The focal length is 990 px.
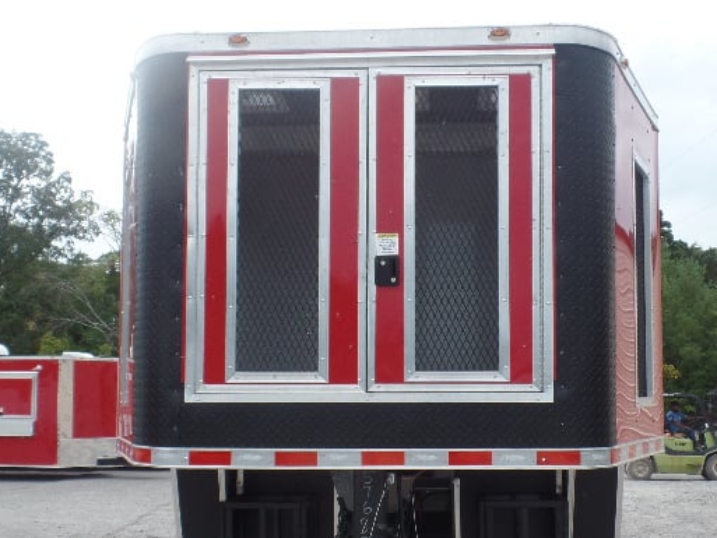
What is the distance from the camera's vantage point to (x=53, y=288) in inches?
1712

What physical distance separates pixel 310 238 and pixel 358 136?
1.64 ft

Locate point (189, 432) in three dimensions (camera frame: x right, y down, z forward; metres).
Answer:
(-0.72, 0.70, 4.23)

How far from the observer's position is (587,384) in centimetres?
415

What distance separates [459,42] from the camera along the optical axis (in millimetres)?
4387

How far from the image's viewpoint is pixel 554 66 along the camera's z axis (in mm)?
4384

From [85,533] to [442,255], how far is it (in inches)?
362

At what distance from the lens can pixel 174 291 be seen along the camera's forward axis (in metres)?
4.30

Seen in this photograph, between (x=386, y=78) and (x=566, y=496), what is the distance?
211 centimetres

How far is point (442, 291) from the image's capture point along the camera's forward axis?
14.2 ft

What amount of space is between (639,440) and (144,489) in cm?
1530

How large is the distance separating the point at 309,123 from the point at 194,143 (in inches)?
21.8

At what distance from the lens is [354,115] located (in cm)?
437

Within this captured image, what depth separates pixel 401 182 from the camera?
430cm

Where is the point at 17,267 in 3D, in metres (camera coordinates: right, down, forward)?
(-15.52, -0.03, 45.80)

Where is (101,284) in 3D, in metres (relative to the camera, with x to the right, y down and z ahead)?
(-11.38, 0.71, 44.42)

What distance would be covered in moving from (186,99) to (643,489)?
16.2 m

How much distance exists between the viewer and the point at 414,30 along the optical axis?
439cm
